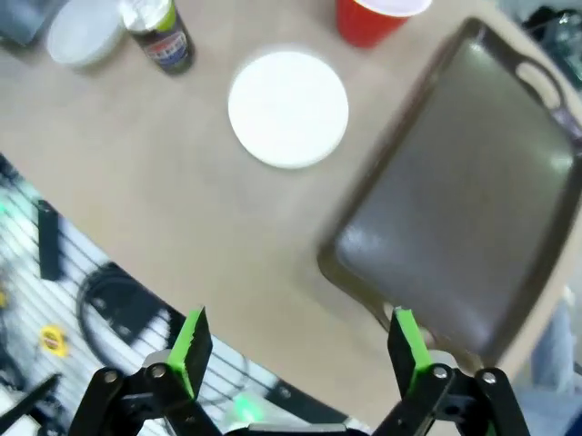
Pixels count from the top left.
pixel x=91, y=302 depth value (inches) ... 19
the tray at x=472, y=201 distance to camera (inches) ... 14
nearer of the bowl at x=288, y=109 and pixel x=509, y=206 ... bowl at x=288, y=109
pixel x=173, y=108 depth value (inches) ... 13
